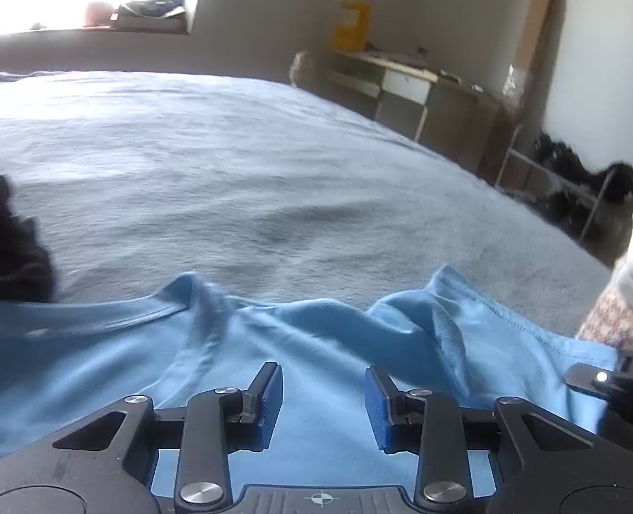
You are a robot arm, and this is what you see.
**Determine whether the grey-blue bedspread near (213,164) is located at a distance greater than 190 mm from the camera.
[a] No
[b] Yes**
b

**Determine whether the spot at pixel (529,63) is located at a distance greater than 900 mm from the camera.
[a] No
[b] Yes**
b

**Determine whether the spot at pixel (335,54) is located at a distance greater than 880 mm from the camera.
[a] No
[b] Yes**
b

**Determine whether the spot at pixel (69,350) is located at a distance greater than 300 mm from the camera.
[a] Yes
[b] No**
b

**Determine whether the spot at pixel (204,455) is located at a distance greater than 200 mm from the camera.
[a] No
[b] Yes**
a

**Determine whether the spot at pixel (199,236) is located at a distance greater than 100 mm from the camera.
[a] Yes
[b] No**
a

